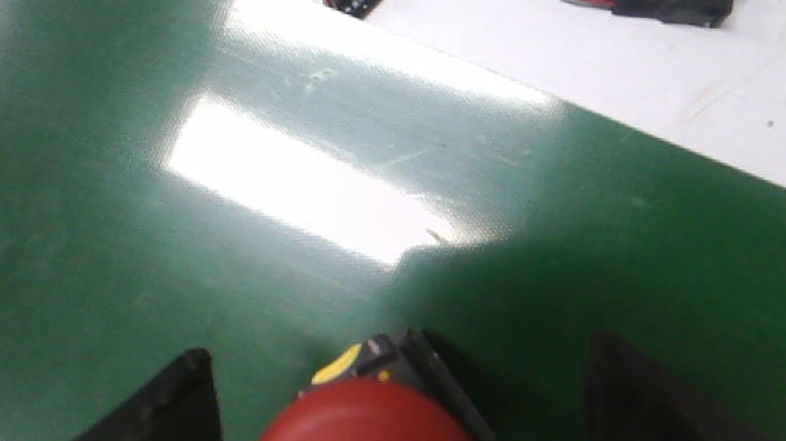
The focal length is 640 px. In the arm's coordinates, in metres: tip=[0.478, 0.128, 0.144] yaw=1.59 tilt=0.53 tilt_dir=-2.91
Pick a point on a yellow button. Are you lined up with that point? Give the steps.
Yellow button: pixel (342, 362)
Spot straight below the gripper: (409, 392)
Error right in the image ≈ -0.016 m
Error up in the image ≈ 0.004 m
Image right, in the arm's axes = (cos(yaw), sin(yaw)) = (cos(1.59), sin(1.59)) = (-0.019, 1.000)
Image up, in the arm's axes = (-sin(yaw), cos(yaw)) = (-1.000, -0.019)
Move = error right × image right + error up × image up = -0.016 × (-0.019, 1.000) + 0.004 × (-1.000, -0.019) = (-0.004, -0.016) m
New position = tip + move = (0.478, 0.128) + (-0.004, -0.016) = (0.474, 0.112) m
Length of the move = √((-0.004)² + (-0.016)²) = 0.016 m
Lined up (within 0.02 m)? 0.016 < 0.02, so yes
